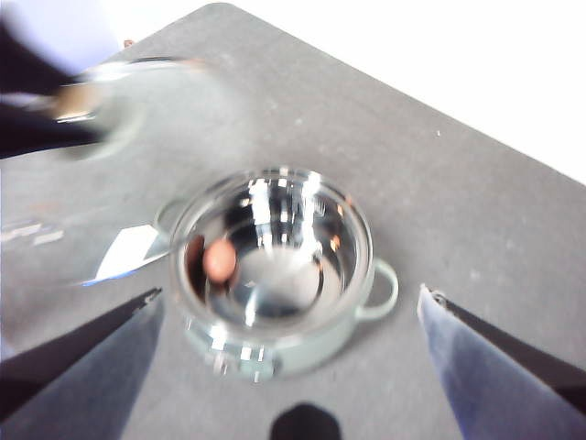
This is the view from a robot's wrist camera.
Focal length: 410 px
the egg @ (219, 259) camera distance = 52 centimetres
pixel (367, 101) distance from lens = 80 centimetres
depth difference (pixel (461, 25) farther than pixel (416, 314)) = 8 centimetres
z offset pixel (252, 265) from pixel (158, 422) = 10 centimetres
camera range gap pixel (480, 165) over pixel (438, 366) = 59 centimetres
